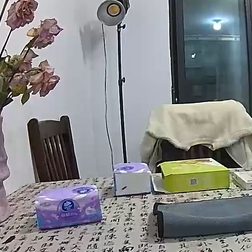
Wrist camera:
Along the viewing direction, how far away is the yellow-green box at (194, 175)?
79 centimetres.
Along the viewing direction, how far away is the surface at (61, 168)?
145 centimetres.
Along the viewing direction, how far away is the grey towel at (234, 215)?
50 centimetres.
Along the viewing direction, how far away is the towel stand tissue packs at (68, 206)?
61 centimetres.
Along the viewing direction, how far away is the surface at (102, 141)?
221 centimetres.
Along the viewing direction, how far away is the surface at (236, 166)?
173 centimetres.
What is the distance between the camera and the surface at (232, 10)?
239 centimetres.
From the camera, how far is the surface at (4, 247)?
53 centimetres.
